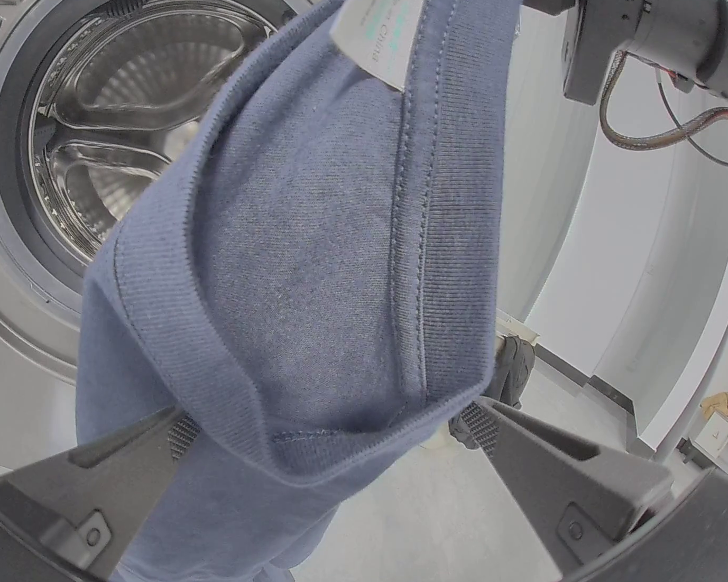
> camera to point (564,153) distance pls
Around 1454 mm
> i need the depth for point (569,157)
Around 1513 mm
> How far from the camera would you say point (127,177) is?
Around 328 mm
> In this picture, how far from the camera is point (146,79)?
Around 275 mm
> Depth-wise, which is further back, point (443,485) or point (125,116)?
Point (443,485)
> Give me the depth of point (543,205).
Around 1538 mm
> How much is the distance from point (569,157) to point (564,153)?
Around 112 mm
> I need the actual distance from point (146,79) to point (443,485), not the on-screen one.
Around 1013 mm
